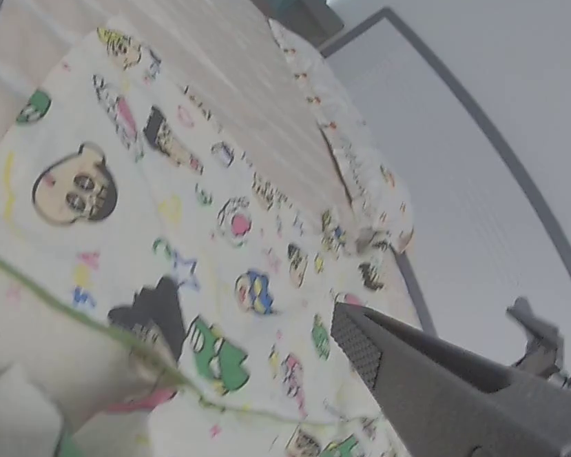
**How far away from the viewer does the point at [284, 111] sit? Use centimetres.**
It's roughly 68.6 cm from the lens.

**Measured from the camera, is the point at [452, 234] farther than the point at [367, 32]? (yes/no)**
no

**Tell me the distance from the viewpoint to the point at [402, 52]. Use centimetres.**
Close to 129.5 cm.

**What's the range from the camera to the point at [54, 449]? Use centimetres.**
10.6 cm, roughly.

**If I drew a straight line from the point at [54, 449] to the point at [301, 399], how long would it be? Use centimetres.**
Looks like 20.3 cm.

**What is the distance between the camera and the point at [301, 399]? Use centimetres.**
The depth is 28.1 cm.

